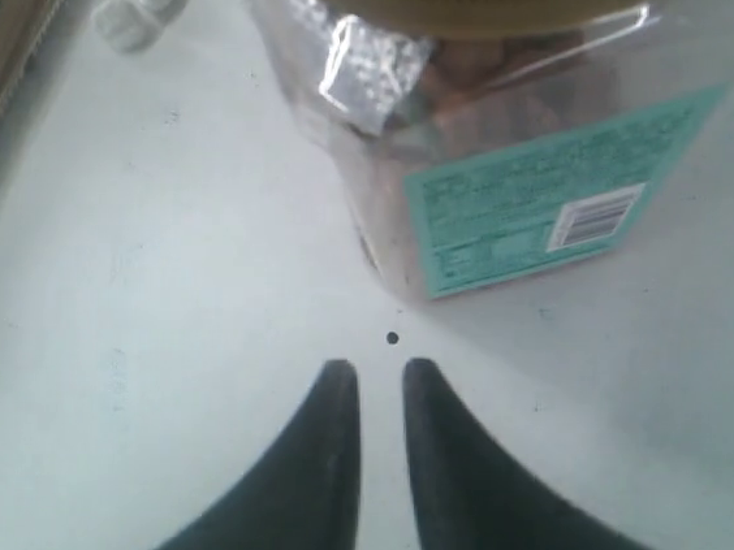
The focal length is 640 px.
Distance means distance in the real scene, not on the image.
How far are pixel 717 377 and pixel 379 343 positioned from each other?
10.9cm

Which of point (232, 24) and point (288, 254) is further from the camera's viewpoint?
point (232, 24)

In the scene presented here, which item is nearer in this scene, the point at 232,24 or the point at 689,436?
the point at 689,436

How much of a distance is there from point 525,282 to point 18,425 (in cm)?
18.6

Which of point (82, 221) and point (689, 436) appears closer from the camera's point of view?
point (689, 436)

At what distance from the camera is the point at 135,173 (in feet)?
0.85

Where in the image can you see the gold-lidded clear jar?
(512, 124)

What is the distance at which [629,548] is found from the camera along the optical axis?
0.06 meters

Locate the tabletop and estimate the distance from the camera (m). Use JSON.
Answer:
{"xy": [147, 293], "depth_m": 0.242}

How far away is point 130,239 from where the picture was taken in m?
0.25

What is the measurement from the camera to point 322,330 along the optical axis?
22.9 centimetres

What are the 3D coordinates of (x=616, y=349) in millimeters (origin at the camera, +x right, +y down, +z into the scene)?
(82, 24, 215)

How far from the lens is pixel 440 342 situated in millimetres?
223

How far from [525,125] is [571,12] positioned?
0.03 meters

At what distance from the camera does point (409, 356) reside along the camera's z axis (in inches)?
8.77

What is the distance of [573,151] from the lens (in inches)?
5.01

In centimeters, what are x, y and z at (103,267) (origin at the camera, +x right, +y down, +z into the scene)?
(-10.1, -0.3, 24.8)

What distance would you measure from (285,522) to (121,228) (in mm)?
206

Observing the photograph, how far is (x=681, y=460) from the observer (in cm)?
20.3
